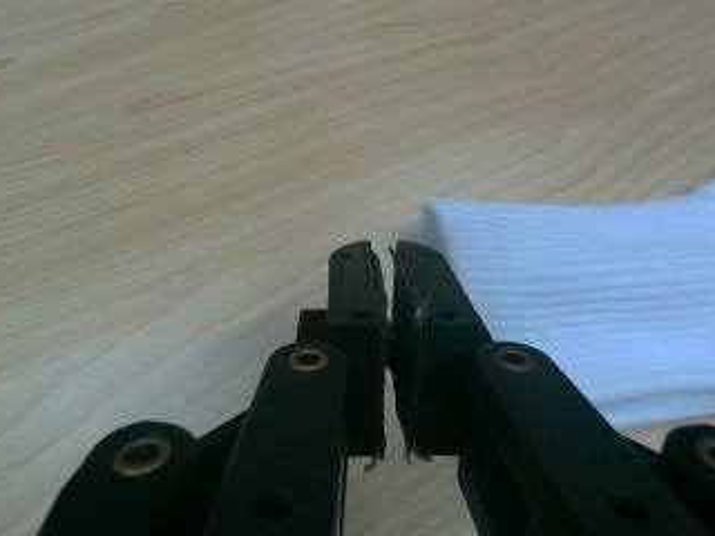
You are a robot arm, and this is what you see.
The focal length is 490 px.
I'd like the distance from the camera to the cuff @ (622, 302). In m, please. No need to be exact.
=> 0.16
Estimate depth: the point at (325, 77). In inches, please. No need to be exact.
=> 8
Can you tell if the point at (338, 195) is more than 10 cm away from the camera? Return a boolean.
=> true
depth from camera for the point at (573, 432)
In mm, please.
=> 55
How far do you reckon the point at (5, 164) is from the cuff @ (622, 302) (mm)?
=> 221
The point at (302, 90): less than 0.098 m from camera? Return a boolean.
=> false
